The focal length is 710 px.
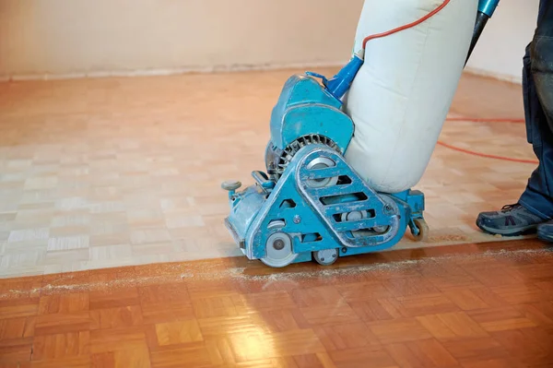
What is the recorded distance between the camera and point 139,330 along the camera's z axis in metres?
1.82

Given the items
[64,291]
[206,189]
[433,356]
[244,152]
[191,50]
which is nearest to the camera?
[433,356]

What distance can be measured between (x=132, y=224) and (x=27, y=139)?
4.96ft

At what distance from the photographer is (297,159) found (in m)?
2.09

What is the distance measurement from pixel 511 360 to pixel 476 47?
4.65m

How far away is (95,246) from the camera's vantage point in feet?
7.82

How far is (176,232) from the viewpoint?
2512 mm

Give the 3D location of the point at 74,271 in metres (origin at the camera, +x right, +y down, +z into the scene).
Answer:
(-0.62, 0.27, 2.18)

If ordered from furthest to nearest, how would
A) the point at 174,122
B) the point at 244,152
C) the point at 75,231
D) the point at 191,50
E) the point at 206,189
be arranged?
the point at 191,50
the point at 174,122
the point at 244,152
the point at 206,189
the point at 75,231

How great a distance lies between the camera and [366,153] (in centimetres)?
214

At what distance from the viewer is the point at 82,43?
19.0 ft

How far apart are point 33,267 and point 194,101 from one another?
2767 millimetres

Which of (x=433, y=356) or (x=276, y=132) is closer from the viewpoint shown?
(x=433, y=356)

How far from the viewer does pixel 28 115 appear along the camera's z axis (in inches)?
173

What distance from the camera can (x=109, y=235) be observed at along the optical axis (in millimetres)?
2484

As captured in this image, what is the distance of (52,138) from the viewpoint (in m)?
3.84

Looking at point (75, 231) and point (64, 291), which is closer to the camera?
point (64, 291)

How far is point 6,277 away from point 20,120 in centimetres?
235

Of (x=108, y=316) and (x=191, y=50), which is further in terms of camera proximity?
(x=191, y=50)

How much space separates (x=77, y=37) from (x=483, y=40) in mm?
3314

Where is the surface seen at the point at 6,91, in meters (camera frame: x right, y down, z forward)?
(-1.97, -0.67, 5.20)

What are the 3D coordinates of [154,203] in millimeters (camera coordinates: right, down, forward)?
(-483, 77, 2822)

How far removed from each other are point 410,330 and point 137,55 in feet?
15.1
